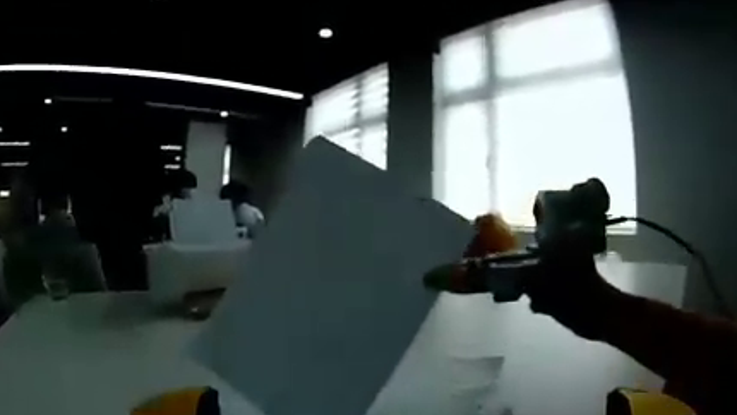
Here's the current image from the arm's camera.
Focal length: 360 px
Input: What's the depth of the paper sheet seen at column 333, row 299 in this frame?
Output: 0.332 meters
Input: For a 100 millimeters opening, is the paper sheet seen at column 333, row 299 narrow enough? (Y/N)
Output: N
